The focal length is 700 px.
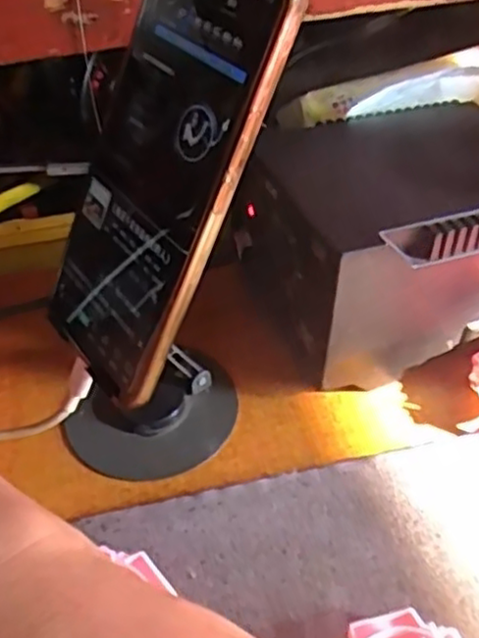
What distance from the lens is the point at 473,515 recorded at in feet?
0.961

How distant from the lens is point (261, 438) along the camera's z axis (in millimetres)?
328

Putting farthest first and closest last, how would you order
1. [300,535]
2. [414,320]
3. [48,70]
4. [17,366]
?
[48,70]
[17,366]
[414,320]
[300,535]

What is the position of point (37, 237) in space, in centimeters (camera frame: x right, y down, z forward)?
(-12.9, -5.2, 44.1)

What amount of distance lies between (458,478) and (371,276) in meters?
0.093

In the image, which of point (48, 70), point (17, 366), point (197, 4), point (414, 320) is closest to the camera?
point (197, 4)

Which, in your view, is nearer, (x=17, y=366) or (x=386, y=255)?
(x=386, y=255)

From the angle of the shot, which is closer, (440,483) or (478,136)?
(440,483)

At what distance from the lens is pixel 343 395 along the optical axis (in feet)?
1.135

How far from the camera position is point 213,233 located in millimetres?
241

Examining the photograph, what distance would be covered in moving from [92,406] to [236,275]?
0.106 meters

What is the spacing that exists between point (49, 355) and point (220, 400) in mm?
99

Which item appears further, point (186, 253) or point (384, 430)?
point (384, 430)

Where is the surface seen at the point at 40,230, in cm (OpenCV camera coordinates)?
(-12.7, -5.6, 43.9)

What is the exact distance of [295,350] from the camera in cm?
34.2

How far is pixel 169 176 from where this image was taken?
9.70 inches

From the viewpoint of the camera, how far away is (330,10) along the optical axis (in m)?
0.361

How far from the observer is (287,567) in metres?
0.277

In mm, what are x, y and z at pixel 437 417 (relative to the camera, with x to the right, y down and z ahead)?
(92, 45, 335)

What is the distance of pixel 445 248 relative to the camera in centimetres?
30.1

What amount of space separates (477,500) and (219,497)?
106mm

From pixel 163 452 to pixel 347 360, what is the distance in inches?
3.69

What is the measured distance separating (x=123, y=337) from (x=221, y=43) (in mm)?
115
